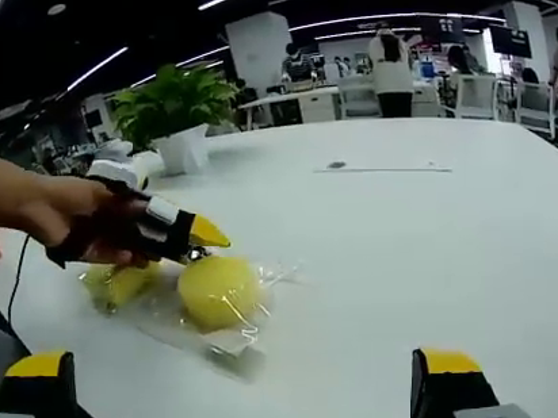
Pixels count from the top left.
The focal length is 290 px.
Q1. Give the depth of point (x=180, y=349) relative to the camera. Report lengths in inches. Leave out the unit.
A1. 9.3

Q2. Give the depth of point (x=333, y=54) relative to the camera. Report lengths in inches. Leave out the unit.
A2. 228.4

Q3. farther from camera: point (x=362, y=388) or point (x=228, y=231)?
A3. point (x=228, y=231)

